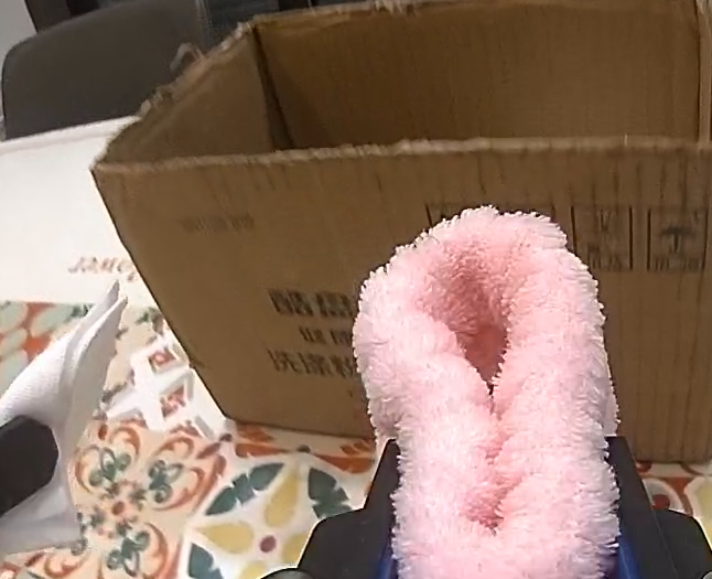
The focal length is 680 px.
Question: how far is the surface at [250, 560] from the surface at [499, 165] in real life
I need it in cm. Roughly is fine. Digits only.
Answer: 19

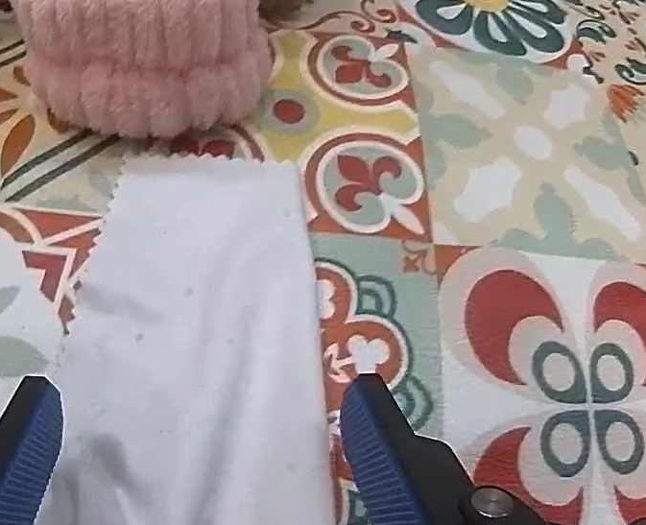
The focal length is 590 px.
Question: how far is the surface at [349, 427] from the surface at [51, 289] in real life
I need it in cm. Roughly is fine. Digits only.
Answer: 9

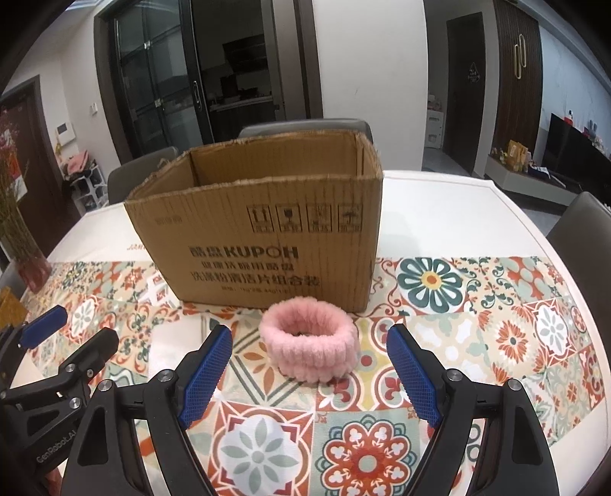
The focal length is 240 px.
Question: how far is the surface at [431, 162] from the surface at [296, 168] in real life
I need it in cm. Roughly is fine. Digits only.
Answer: 281

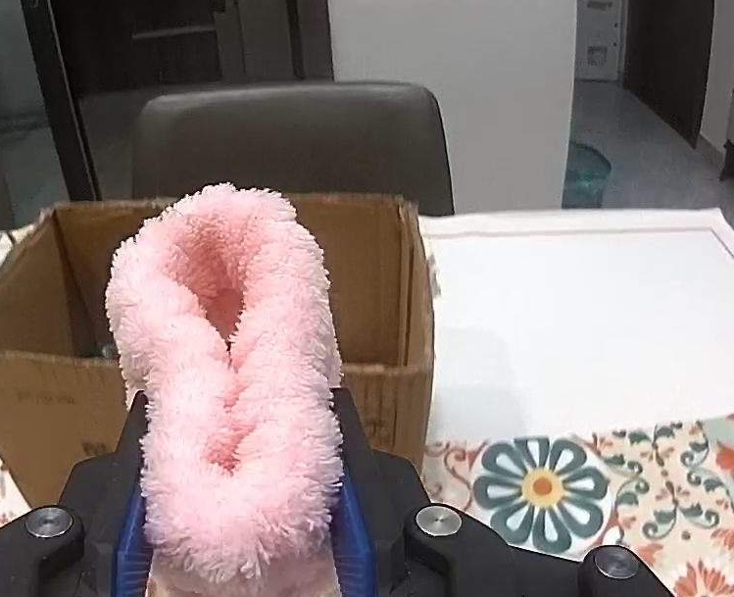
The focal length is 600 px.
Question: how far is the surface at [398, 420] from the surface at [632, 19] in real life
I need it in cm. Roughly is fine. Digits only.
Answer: 351

